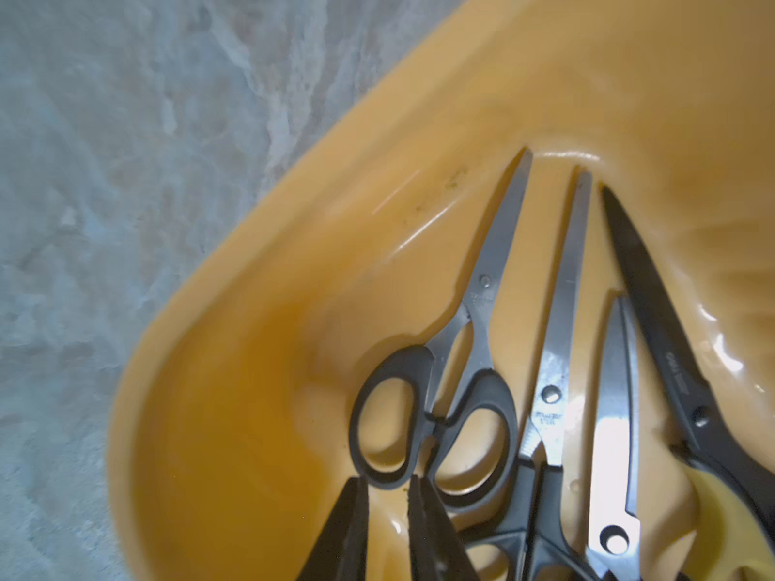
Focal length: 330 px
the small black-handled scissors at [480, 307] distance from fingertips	0.056 m.
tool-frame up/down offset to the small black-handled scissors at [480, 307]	0.037 m up.
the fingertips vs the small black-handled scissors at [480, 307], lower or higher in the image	Lower.
